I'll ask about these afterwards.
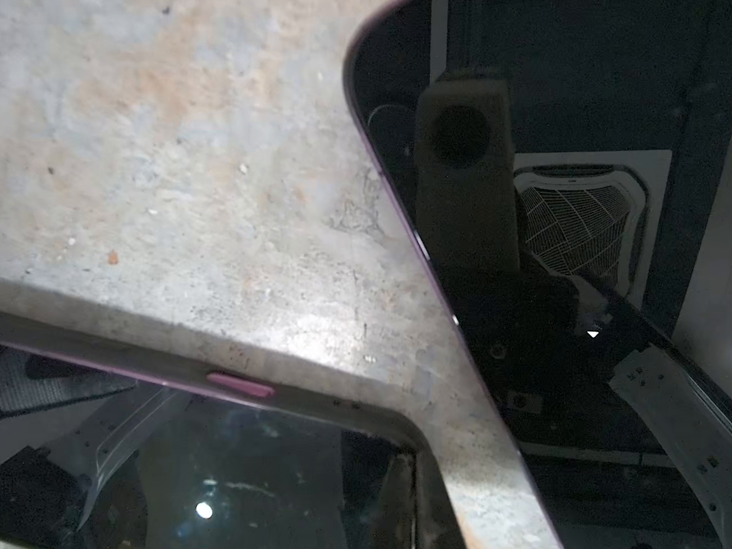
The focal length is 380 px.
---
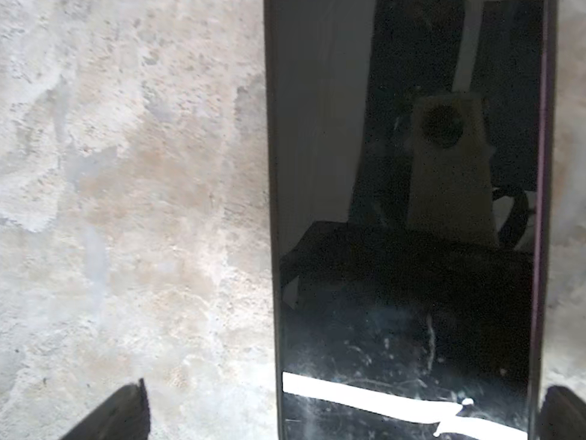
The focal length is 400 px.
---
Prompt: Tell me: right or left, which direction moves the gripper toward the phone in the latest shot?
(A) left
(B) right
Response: B

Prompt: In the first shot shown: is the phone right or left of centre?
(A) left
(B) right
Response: A

